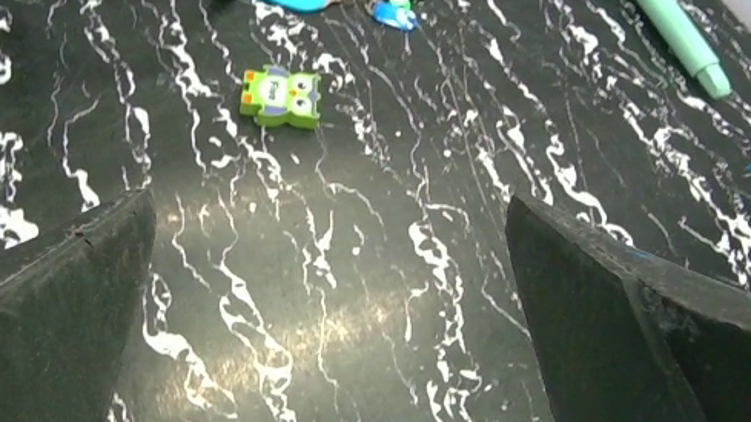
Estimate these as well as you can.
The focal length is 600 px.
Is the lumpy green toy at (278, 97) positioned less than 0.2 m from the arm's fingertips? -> no
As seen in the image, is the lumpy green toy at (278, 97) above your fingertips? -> yes
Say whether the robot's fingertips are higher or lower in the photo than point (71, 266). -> higher
